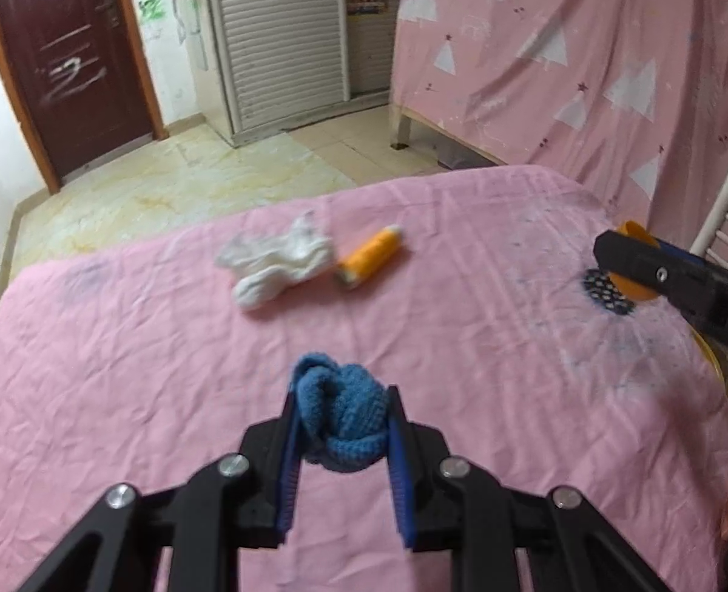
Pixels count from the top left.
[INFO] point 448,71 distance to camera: 1350 mm
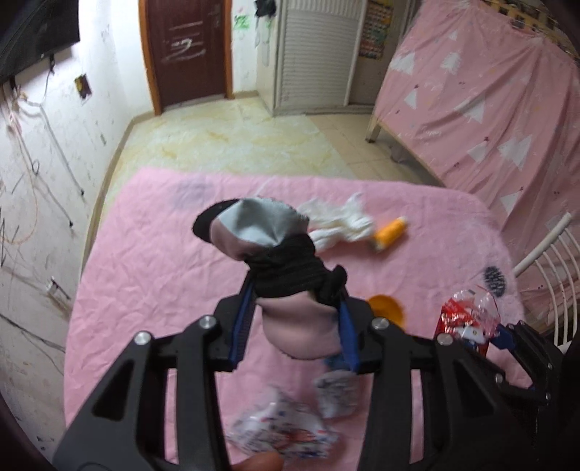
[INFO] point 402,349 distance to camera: 61 mm
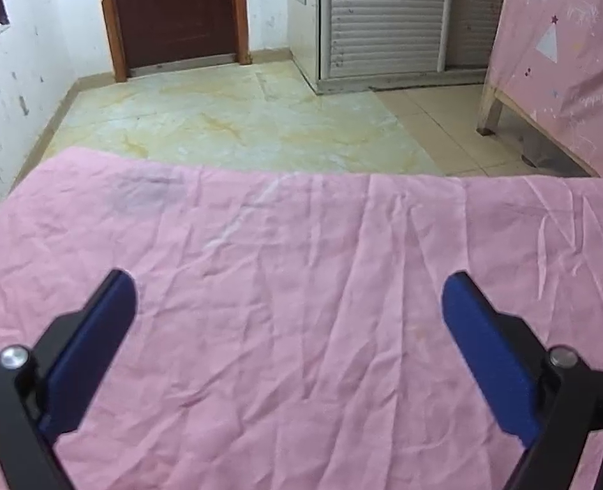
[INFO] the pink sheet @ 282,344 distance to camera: 172 mm
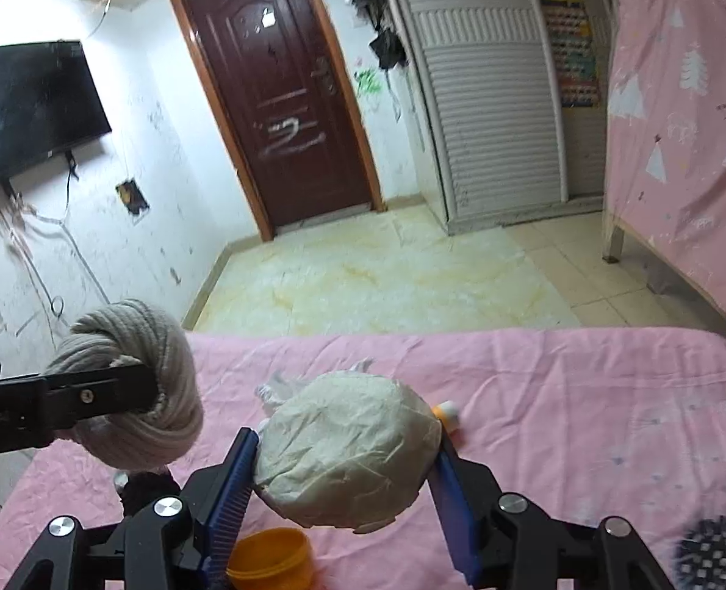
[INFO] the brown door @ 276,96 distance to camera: 2152 mm
